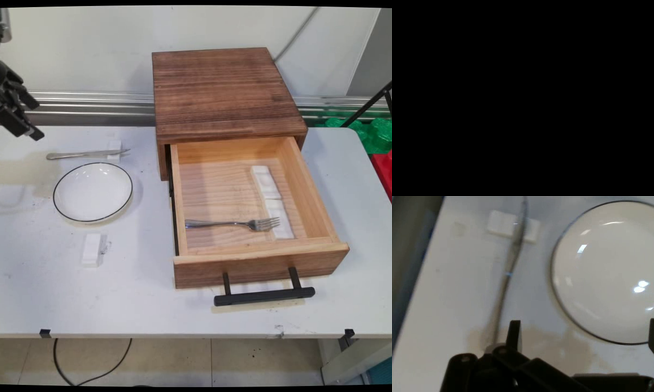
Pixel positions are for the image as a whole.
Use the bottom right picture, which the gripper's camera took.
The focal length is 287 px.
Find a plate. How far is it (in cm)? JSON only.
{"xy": [616, 268], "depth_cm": 39.2}
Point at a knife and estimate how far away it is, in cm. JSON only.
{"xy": [509, 266], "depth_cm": 41.7}
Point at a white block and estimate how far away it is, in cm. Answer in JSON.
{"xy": [503, 225], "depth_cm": 41.0}
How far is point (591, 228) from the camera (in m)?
0.391
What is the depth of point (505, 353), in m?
0.125
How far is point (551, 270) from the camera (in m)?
0.407
